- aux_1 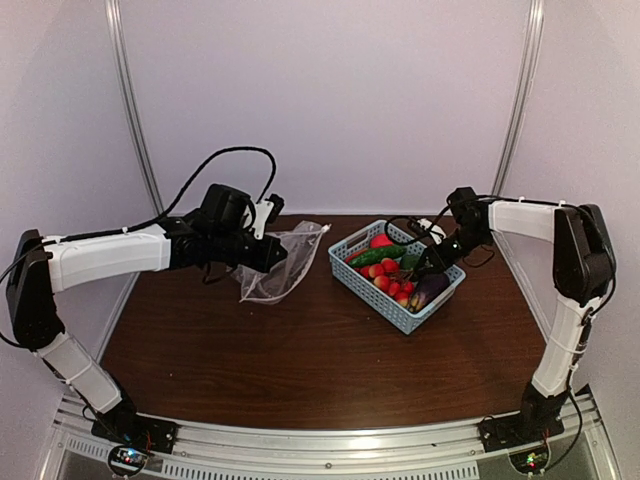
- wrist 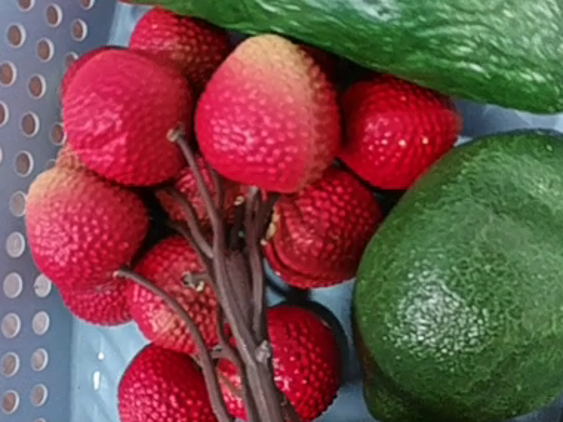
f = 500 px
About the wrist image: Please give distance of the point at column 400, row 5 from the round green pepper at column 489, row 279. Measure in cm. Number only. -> 6.0
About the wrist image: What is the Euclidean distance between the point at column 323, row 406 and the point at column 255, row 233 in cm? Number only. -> 6.0
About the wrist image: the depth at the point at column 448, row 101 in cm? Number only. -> 13.0
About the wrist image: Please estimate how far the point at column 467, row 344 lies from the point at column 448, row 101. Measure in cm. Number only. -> 6.7
